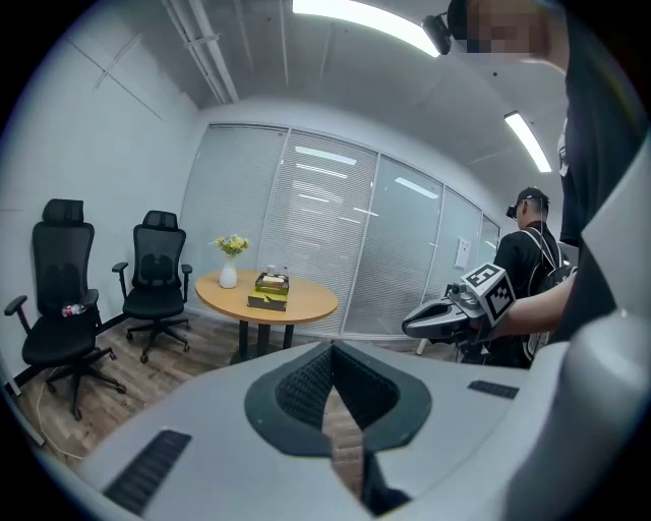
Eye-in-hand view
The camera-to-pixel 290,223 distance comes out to 162 cm.
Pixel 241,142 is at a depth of 141 cm.
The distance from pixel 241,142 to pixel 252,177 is 51 cm.
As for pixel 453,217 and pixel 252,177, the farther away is pixel 453,217.
